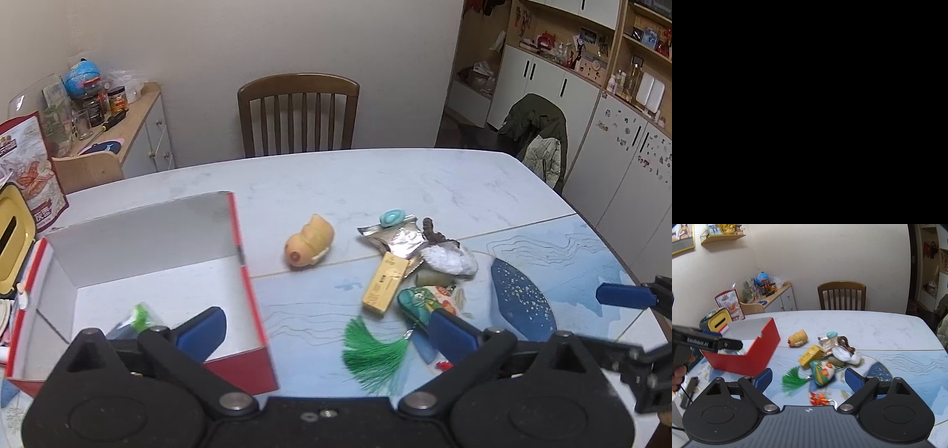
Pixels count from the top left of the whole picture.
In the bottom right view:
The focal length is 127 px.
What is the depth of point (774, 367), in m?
0.44
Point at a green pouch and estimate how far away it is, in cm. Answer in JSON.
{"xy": [823, 373], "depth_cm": 34.2}
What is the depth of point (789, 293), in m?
1.34
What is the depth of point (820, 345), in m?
0.49
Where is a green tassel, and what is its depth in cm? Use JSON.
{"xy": [791, 380], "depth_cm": 38.5}
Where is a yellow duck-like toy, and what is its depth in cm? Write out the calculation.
Pixel: (798, 338)
Edge pixels: (788, 344), (806, 334)
Span in the image = √((806 - 788)² + (344 - 334)²) = 21 px
Real span ≈ 8.3 cm
Depth = focal length · real span / span in the image = 127 · 8.3 / 21 = 50.2 cm
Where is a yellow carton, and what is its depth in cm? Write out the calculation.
Pixel: (810, 355)
Edge pixels: (800, 365), (821, 347)
Span in the image = √((821 - 800)² + (365 - 347)²) = 28 px
Real span ≈ 8.8 cm
Depth = focal length · real span / span in the image = 127 · 8.8 / 28 = 39.9 cm
